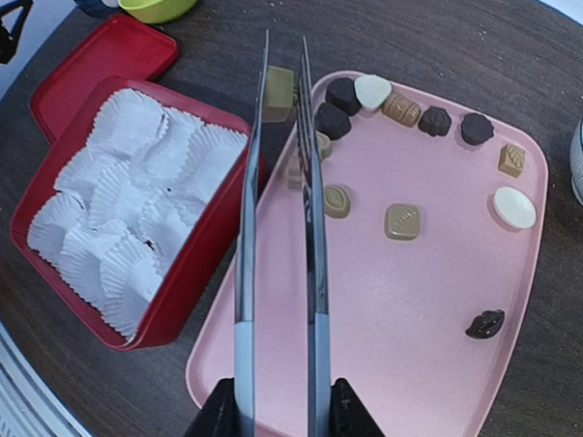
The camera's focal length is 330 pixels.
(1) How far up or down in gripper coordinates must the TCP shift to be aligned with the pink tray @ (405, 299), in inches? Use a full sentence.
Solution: In the tool frame, the vertical correction needed to align with the pink tray @ (405, 299) is 2.2 in down.
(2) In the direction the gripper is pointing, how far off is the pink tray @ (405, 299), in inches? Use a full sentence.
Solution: The axial distance from the jaws to the pink tray is 4.6 in.
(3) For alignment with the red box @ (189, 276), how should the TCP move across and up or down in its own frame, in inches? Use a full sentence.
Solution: To center the red box @ (189, 276) on the tool axis, the gripper moves 2.5 in to the left and 1.5 in down.
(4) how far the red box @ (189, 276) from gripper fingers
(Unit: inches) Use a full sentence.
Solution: The red box @ (189, 276) lies roughly 5.6 in from the fingertips.
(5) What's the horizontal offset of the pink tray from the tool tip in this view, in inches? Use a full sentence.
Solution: Centering the tool tip on the pink tray calls for a sideways translation of 3.5 in to the right.
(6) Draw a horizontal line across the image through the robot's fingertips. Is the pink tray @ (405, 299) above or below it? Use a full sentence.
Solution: The pink tray @ (405, 299) appears above the robot's fingertips in the image.
